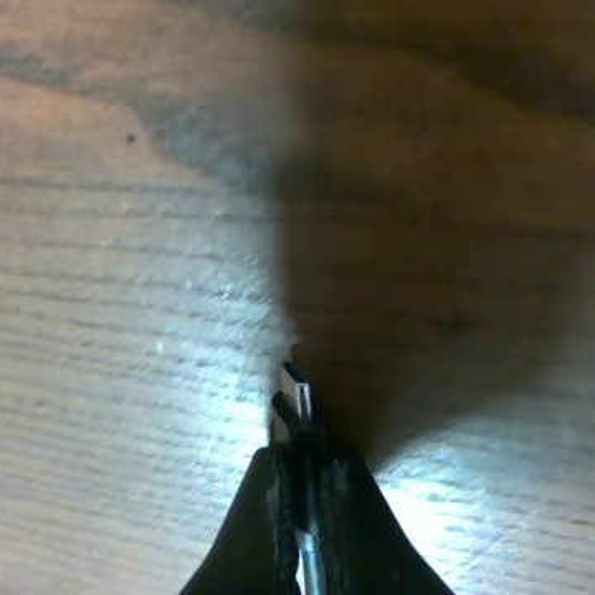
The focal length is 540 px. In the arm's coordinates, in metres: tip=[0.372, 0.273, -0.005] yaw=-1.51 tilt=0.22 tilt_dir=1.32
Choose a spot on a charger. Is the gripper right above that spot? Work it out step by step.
Charger: pixel (298, 392)
Going straight down, the gripper lands at: (297, 473)
Offset right in the picture ~ 0.001 m
Offset up in the picture ~ 0.019 m
Picture right, in the arm's axes = (cos(yaw), sin(yaw)) = (cos(-1.51), sin(-1.51)) = (0.061, -0.998)
Picture up, in the arm's axes = (-sin(yaw), cos(yaw)) = (0.998, 0.061)
Move = offset right * picture right + offset up * picture up = 0.001 * (0.061, -0.998) + 0.019 * (0.998, 0.061) = (0.019, 0.000) m
Target = tip + move = (0.372, 0.273) + (0.019, 0.000) = (0.391, 0.273) m
Distance to move = sqrt(0.019**2 + 0.000**2) = 0.019 m
Lined up (within 0.02 m)? 0.019 < 0.02, so yes
